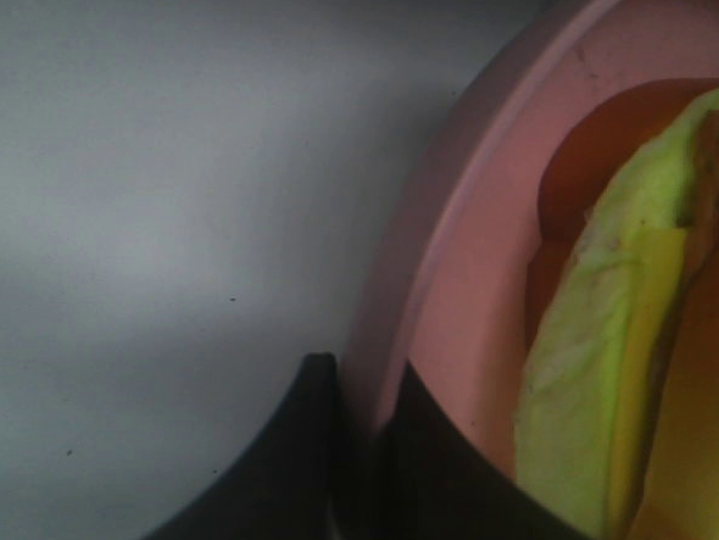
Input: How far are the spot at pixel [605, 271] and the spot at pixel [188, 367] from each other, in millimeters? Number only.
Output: 147
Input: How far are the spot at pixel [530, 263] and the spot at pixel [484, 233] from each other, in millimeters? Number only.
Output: 15
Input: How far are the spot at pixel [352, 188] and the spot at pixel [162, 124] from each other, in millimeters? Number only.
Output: 76
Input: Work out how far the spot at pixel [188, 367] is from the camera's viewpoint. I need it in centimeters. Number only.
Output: 21.7
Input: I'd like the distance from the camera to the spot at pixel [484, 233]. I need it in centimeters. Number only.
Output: 13.2
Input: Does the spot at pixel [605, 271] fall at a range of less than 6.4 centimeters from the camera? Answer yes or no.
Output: no
